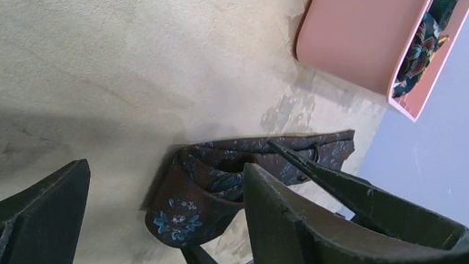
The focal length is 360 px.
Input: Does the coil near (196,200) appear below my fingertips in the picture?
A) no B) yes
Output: B
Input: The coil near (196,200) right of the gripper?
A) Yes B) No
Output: A
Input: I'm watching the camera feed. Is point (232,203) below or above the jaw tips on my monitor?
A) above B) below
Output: B
